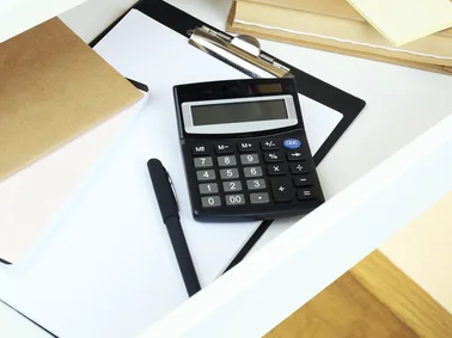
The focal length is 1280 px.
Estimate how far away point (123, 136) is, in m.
1.059
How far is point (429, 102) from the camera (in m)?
1.101
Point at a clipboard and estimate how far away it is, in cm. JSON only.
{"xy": [250, 67], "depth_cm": 111.8}
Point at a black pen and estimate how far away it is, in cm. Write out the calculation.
Pixel: (172, 222)
Opposite edges: (153, 159), (194, 293)
Apparent span = √((194 - 153)² + (293 - 159)²) = 140 px
True span ≈ 10.9 cm
Distance = focal length · true span / apparent span = 1280 · 10.9 / 140 = 99.7 cm
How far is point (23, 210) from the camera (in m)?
0.984
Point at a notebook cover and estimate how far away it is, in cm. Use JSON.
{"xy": [6, 198], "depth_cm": 99.0}
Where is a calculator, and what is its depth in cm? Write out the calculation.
Pixel: (245, 149)
Opposite edges: (203, 83), (287, 215)
Apparent span = √((287 - 203)² + (215 - 83)²) = 156 px
True span ≈ 12.8 cm
Distance = focal length · true span / apparent span = 1280 · 12.8 / 156 = 105.0 cm
